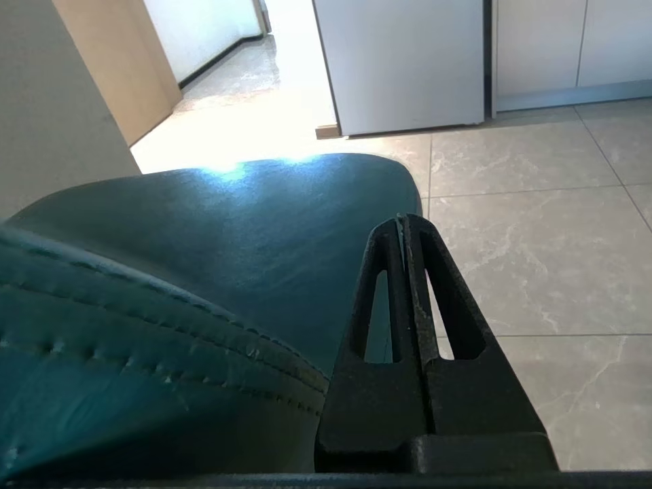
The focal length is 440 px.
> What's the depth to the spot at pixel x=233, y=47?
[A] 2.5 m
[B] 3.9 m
B
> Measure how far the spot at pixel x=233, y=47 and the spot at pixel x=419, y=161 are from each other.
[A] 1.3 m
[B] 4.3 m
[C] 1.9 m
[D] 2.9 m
D
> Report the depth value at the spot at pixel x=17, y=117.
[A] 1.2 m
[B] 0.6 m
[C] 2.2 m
B
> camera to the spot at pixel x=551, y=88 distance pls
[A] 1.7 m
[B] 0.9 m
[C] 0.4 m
A
